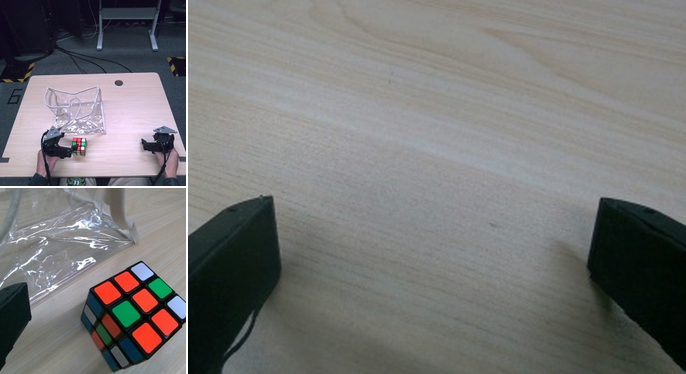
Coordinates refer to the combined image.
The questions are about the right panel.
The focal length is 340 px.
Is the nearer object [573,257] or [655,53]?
[573,257]

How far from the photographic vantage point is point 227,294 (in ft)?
0.197

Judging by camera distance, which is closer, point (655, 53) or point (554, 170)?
point (554, 170)

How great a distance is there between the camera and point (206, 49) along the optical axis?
0.428 feet

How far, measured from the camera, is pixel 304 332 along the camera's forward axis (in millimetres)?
87

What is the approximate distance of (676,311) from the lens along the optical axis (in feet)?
0.222

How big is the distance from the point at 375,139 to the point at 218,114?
2.33 inches

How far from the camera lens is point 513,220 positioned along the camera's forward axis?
109 mm

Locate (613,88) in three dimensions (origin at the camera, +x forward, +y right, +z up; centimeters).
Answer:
(14.0, 6.9, 3.9)

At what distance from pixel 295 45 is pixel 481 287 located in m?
0.119

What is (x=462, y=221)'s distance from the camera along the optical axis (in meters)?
0.107

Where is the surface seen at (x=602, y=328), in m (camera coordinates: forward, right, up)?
(0.096, 0.045, -0.038)

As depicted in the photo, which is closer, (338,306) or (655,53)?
(338,306)

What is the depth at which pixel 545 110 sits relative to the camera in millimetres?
131

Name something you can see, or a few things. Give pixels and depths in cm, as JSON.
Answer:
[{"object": "counter", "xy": [409, 117], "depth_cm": 12.4}]

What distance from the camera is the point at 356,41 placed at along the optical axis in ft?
0.459

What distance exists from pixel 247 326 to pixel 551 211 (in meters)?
0.095

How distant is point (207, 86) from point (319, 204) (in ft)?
0.230
